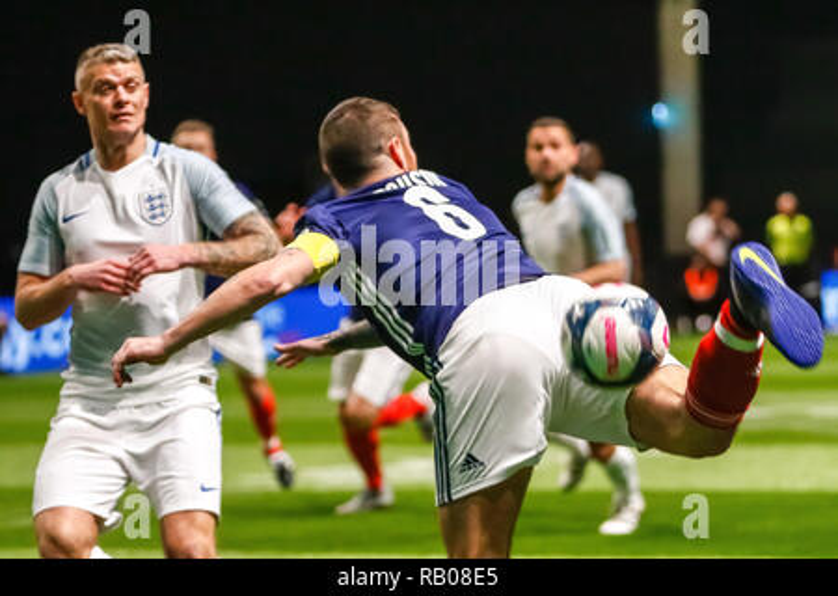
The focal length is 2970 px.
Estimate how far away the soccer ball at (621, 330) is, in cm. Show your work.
Endpoints: (560, 336), (669, 336)
Actual size ~ 31.7 cm
Apparent size = 669 - 560 = 109 px
Distance from the camera = focal length * actual size / apparent size = 2970 * 31.7 / 109 = 863.8 cm
